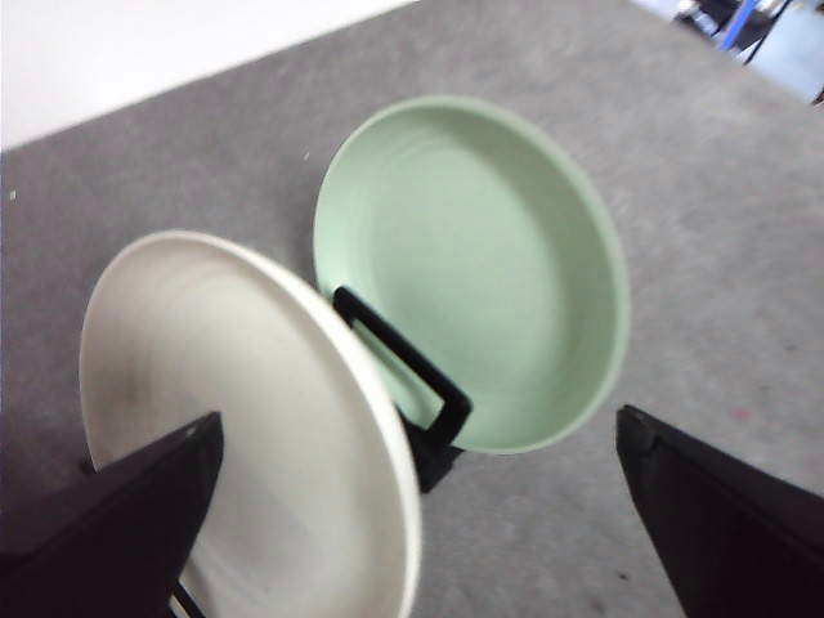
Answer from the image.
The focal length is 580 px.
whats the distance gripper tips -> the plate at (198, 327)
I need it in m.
0.187
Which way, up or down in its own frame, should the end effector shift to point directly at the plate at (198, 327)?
down
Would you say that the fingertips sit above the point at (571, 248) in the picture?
no
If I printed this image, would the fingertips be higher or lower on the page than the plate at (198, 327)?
lower
